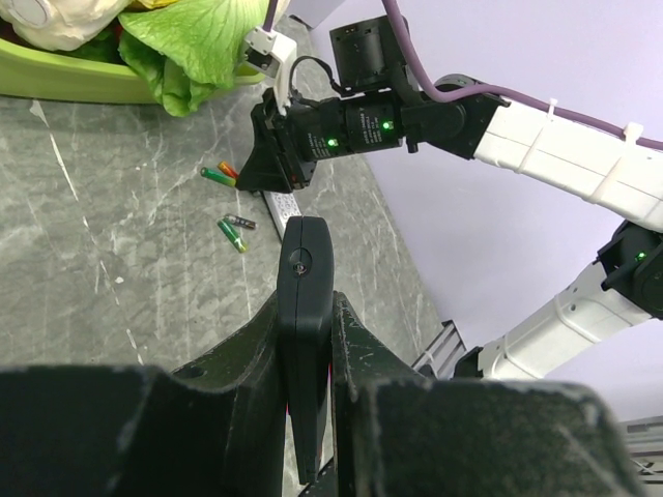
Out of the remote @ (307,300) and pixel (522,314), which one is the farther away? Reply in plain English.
That would be pixel (522,314).
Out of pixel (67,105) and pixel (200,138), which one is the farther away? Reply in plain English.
That would be pixel (200,138).
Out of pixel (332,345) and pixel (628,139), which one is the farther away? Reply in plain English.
That would be pixel (628,139).
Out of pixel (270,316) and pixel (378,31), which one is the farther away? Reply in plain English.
That would be pixel (378,31).
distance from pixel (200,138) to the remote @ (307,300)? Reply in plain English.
approx 44.3 cm
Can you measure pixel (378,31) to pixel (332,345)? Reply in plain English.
Around 33.7 cm, point to point.
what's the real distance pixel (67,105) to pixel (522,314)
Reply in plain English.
It comes to 78.0 cm.
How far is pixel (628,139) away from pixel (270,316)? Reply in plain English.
Straight line: 37.4 cm.
